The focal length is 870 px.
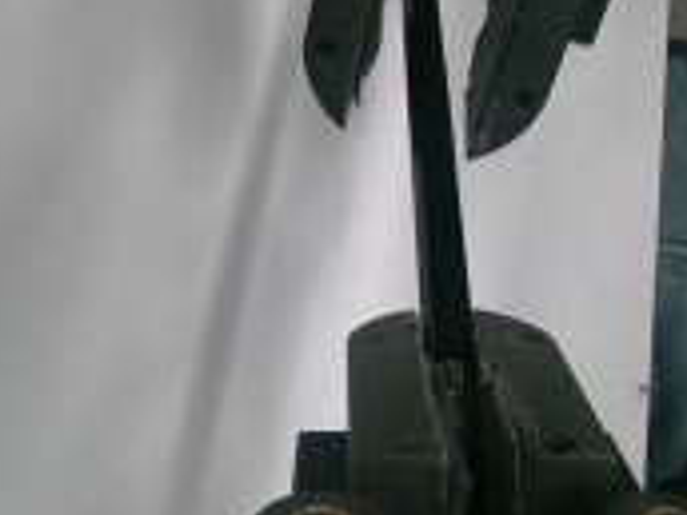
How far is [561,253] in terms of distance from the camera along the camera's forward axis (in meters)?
0.19

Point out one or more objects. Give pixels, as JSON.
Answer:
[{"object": "rod", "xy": [437, 153]}]

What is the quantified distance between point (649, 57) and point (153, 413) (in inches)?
5.63

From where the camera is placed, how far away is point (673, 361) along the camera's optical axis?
31.0 cm

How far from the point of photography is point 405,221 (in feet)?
0.63

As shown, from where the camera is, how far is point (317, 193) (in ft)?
0.62

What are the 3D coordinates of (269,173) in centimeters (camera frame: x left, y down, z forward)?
(1.6, -1.8, 19.0)

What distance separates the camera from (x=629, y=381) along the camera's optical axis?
18.6 cm

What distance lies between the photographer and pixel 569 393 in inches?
3.54

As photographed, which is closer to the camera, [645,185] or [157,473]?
[157,473]

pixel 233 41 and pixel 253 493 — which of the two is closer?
pixel 253 493

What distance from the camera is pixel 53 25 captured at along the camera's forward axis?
0.19 m

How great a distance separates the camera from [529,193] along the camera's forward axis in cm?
19.7

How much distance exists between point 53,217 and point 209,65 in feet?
0.16

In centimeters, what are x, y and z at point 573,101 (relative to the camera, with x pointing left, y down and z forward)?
(-5.4, -3.6, 20.6)

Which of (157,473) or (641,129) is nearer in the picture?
(157,473)

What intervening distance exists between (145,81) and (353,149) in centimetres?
4.7

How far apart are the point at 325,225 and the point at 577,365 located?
62 mm
